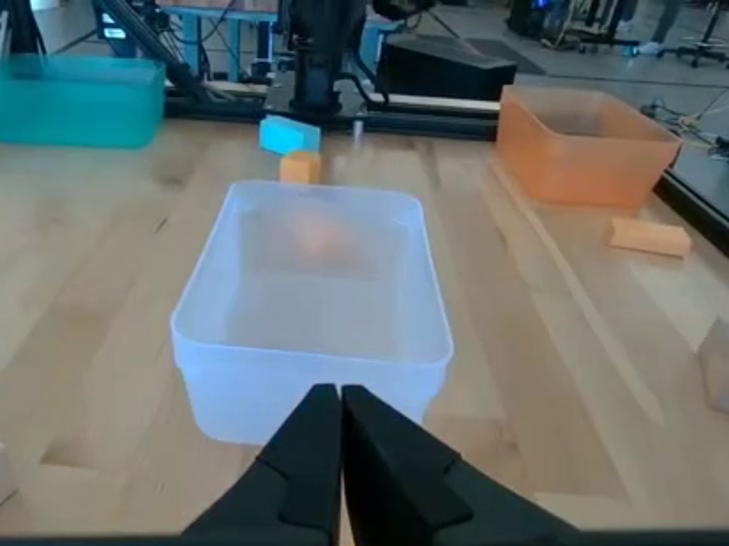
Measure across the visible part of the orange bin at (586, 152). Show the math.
Actual span ≈ 18.4 cm
Edges: (499, 140), (675, 156)
Span in pixels = √((675 − 499)² + (156 − 140)²) = 177 px
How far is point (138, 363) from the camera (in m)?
0.333
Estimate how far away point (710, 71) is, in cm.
466.1
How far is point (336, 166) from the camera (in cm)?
61.1
